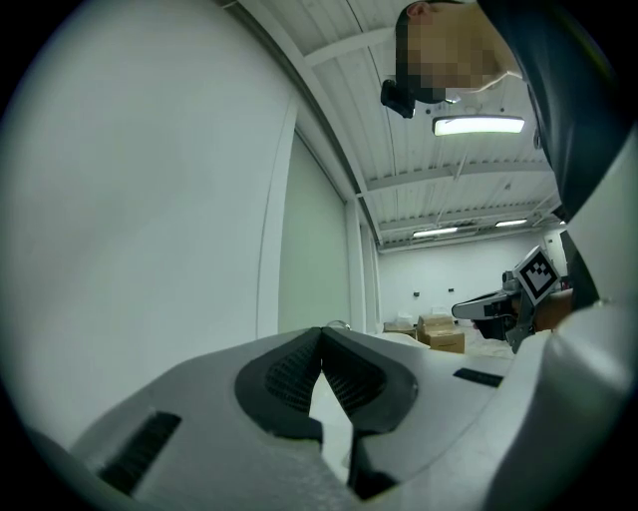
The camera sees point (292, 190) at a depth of 40 inches.
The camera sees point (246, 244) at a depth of 17 inches.
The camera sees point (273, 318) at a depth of 18 inches.
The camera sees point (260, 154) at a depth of 20 inches.
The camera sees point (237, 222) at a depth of 16 inches.
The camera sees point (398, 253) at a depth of 193 inches.
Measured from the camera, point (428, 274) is 168 inches away.
